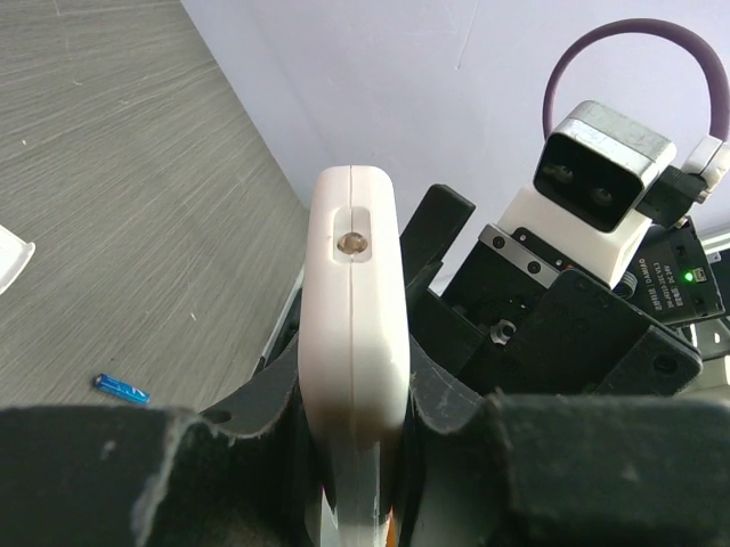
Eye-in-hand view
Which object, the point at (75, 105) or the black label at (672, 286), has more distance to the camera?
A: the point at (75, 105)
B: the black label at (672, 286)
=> A
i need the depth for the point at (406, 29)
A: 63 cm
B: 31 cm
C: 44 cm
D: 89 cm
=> A
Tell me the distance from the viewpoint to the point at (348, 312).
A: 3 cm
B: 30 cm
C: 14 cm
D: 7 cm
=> D
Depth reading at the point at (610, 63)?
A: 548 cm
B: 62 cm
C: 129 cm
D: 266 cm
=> B
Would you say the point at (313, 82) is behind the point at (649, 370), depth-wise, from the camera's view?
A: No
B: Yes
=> B
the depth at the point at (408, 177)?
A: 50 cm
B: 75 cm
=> B
